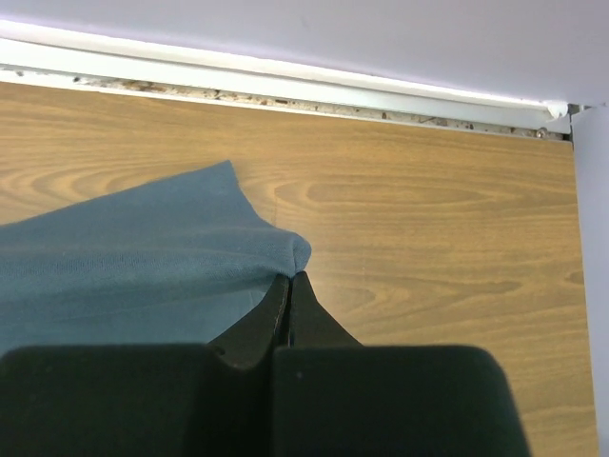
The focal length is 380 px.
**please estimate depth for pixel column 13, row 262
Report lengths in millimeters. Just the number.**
211

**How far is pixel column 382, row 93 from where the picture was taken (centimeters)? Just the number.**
30.6

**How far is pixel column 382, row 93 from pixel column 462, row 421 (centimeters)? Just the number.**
30.8

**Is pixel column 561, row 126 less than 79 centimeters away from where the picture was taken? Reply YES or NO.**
YES

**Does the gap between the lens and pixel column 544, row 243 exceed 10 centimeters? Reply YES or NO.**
YES

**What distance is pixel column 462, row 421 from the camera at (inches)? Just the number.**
1.2

